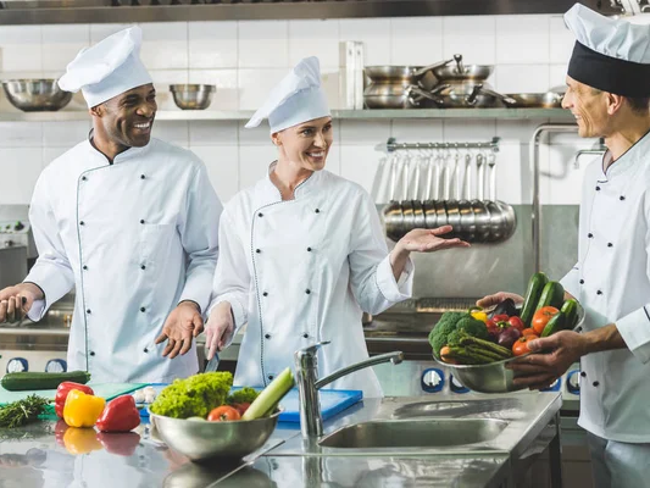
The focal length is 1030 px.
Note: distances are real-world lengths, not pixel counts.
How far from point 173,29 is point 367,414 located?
10.4 feet

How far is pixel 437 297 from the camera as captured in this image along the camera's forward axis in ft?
17.1

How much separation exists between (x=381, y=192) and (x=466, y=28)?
0.92 meters

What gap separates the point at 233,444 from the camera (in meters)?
2.19

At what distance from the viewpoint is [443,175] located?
203 inches

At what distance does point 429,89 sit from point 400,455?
3.08 metres

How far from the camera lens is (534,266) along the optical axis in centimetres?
511

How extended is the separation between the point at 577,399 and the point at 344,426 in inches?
79.8

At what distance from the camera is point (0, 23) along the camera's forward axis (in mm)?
5373

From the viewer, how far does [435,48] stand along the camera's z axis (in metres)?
5.16

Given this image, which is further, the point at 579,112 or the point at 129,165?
the point at 129,165

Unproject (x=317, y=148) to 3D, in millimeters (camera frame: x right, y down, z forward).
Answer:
(-24, -317, 3397)

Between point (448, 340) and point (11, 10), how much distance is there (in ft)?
11.8

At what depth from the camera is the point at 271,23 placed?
5.27 meters

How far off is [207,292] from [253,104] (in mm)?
2023

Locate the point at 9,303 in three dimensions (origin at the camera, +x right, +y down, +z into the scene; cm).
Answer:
(-104, 19, 338)

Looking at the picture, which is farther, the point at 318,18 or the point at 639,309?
the point at 318,18

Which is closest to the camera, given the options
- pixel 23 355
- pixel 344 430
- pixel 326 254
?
pixel 344 430

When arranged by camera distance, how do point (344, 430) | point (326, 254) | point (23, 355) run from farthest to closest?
point (23, 355) > point (326, 254) > point (344, 430)

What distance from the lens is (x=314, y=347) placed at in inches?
96.7

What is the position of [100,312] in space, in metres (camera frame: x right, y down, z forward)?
(-0.79, 0.24, 3.64)

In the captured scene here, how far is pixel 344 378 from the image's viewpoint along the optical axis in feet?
11.0

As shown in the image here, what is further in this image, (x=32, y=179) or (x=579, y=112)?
(x=32, y=179)
